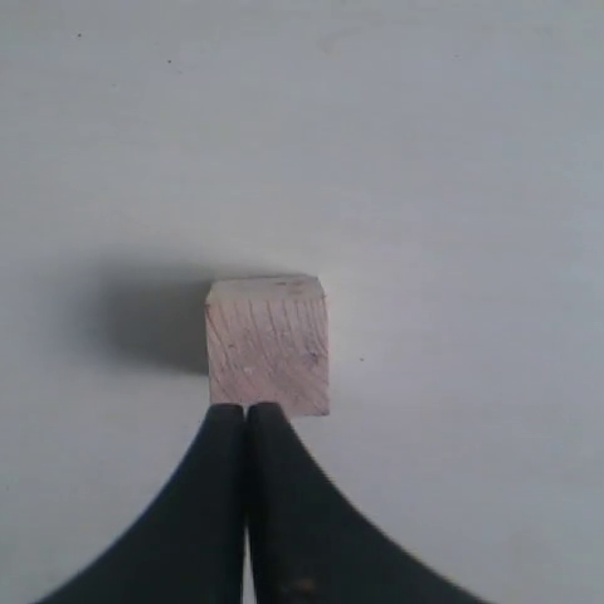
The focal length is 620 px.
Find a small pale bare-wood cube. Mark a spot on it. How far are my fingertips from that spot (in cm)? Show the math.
Where the fingertips would meet: pixel (246, 451), depth ≈ 12.0 cm
Small pale bare-wood cube: pixel (267, 324), depth ≈ 19.6 cm
Ahead = object depth − fingertip depth = 19.6 − 12.0 = 7.6 cm
Right of the fingertips ≈ 0.8 cm
Down from the fingertips ≈ -1.9 cm
Straight-line distance = √(ahead² + right² + down²) = √(7.6² + 0.8² + (-1.9)²) = 7.9 cm
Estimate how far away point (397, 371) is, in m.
0.239
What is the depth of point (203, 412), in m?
0.245
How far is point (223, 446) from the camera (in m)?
0.098
